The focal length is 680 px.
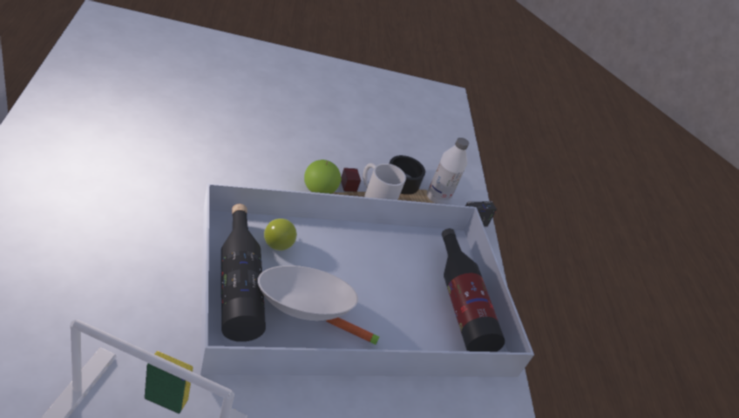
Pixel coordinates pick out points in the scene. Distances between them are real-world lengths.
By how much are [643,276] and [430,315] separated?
1.59m

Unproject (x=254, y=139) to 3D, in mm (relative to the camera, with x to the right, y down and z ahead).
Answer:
(-276, -167, 1637)

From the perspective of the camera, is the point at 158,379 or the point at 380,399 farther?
the point at 380,399

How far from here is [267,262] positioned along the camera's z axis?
53.40 inches

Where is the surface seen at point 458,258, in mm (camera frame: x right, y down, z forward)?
(186, 102, 1414)

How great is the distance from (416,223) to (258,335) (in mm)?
502

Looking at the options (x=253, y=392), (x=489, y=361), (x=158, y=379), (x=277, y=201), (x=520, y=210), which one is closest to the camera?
(x=158, y=379)

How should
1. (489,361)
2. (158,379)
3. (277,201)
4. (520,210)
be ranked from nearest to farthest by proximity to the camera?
1. (158,379)
2. (489,361)
3. (277,201)
4. (520,210)

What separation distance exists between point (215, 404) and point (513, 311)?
59.8 centimetres

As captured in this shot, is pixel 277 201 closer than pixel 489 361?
No

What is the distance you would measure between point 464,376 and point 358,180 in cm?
51.9

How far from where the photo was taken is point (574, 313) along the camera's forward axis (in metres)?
2.39

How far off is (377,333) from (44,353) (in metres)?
0.58

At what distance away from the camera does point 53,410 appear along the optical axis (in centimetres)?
101.6

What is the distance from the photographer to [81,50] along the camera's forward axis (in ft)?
5.62

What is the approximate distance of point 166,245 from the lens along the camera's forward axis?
4.343ft

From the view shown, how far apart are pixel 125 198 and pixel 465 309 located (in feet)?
2.37

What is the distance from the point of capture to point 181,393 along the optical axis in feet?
3.16

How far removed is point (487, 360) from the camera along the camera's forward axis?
125.4 cm

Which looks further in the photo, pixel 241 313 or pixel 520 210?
pixel 520 210

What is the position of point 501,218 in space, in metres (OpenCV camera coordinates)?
(0.521, 0.036, 2.680)

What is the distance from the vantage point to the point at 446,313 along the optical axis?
4.545 ft

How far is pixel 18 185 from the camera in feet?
4.38
